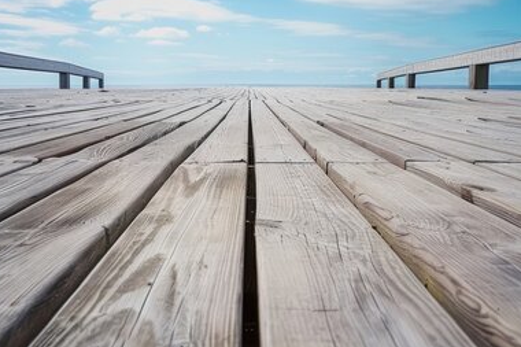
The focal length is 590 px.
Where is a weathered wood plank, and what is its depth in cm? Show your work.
Location: (320, 139)
Endpoints: (266, 102), (384, 161)
Size in the image = √((384 - 266)² + (161 - 102)²) = 132 px
Physical size ≈ 50.1 cm
Distance = focal length · physical size / size in the image = 590 · 50.1 / 132 = 223.9 cm
